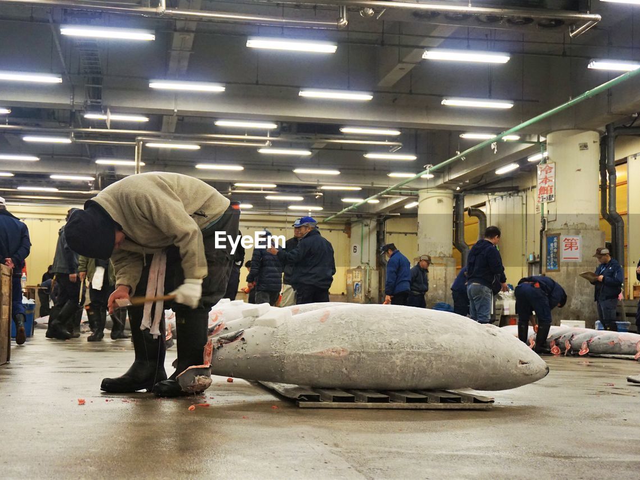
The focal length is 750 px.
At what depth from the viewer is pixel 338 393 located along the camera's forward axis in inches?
165

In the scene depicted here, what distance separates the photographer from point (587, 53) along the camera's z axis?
17307 millimetres

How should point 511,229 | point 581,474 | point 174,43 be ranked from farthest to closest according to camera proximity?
1. point 511,229
2. point 174,43
3. point 581,474

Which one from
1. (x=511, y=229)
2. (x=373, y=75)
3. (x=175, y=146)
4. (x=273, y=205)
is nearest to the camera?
(x=373, y=75)

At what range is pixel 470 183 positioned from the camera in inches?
1093

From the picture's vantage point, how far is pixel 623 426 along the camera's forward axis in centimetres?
363

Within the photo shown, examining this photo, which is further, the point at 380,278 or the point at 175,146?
the point at 380,278

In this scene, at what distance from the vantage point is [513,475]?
2.39 metres

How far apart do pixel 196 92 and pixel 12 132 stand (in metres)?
6.84

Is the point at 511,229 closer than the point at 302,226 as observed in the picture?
No

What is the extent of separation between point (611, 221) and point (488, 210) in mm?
11432

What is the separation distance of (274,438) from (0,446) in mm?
993

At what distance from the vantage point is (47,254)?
32467 millimetres

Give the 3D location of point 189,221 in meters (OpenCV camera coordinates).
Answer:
(-0.69, -0.10, 4.01)

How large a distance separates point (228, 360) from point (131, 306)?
685 mm

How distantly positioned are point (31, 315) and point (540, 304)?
308 inches

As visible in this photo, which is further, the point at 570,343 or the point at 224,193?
the point at 224,193

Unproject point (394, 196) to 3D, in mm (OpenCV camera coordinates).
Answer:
(3006, -1777, 30563)

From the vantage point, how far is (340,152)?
26.5 metres

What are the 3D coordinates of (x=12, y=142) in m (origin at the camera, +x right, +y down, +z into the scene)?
(-9.96, -3.15, 24.22)

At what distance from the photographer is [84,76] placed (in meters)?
16.9

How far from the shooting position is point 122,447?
2.63m

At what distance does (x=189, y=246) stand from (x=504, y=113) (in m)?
16.7
